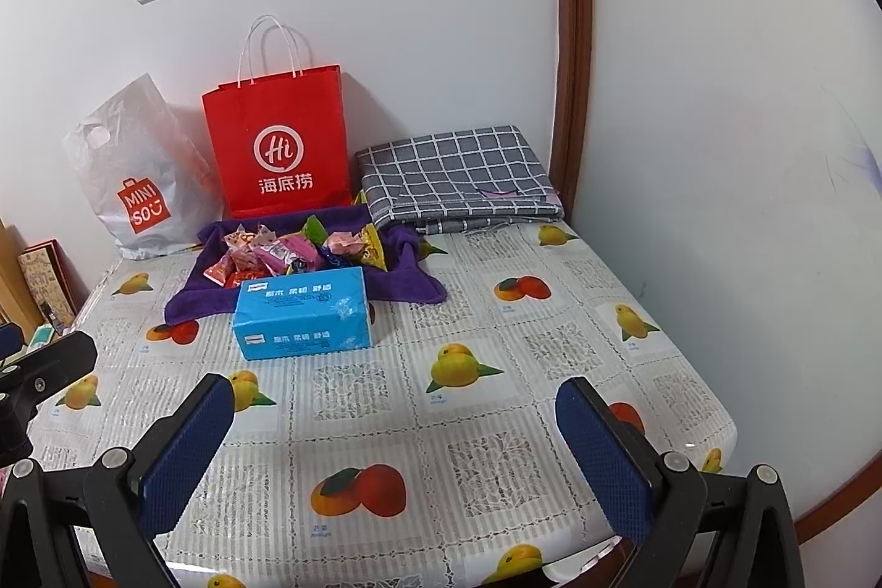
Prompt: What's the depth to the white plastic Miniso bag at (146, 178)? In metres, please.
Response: It's about 0.534 m away.

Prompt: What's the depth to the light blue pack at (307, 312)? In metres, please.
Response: It's about 0.405 m away.

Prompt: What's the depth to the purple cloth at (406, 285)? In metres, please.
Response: It's about 0.495 m away.

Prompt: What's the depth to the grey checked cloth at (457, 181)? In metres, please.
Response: It's about 0.677 m away.

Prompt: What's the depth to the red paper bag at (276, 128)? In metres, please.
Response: It's about 0.567 m away.

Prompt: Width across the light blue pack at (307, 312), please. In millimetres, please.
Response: My estimate is 97 mm.

